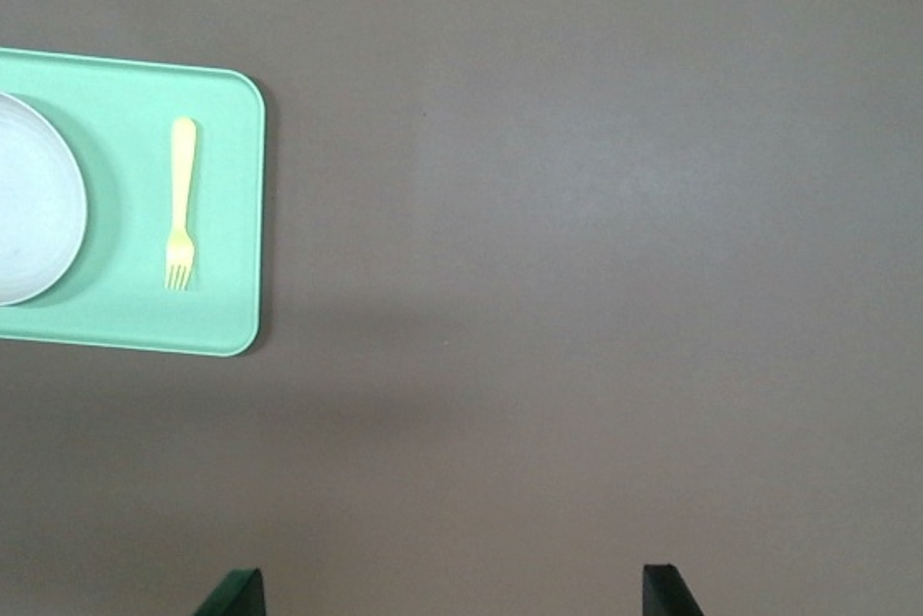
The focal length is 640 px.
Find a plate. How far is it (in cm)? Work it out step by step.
Position in the image: (20, 188)
Edges: (24, 103), (24, 301)
Apparent size = 301 − 103 = 198 px
Real size ≈ 18.2 cm
Distance = focal length × real size ÷ apparent size = 640 × 18.2 ÷ 198 = 58.8 cm
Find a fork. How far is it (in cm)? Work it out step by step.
Position in the image: (180, 201)
Edges: (178, 290), (186, 117)
Apparent size = √((186 − 178)² + (290 − 117)²) = 173 px
Real size ≈ 16.1 cm
Distance = focal length × real size ÷ apparent size = 640 × 16.1 ÷ 173 = 59.6 cm
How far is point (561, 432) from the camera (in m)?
0.648
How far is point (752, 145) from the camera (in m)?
0.602
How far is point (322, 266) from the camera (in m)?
0.618
